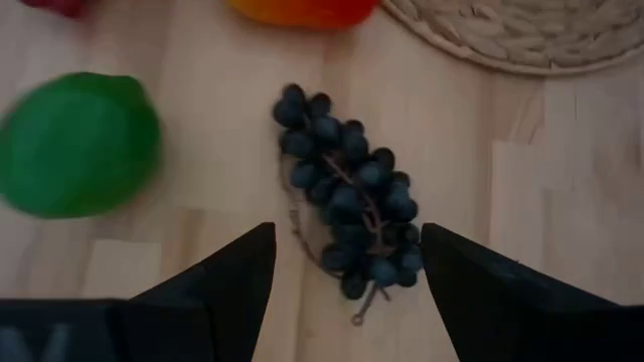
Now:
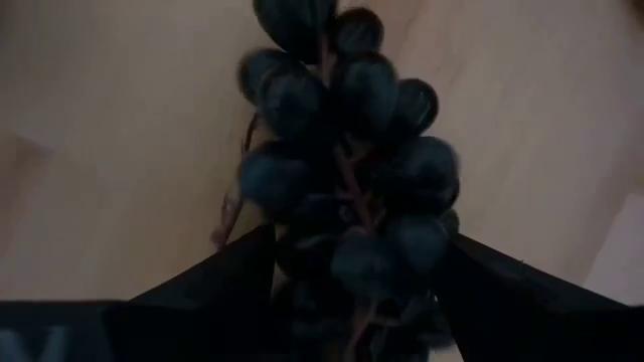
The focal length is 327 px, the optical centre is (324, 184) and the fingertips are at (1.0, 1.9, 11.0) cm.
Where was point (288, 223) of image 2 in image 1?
[319, 203]
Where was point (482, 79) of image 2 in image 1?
[392, 110]
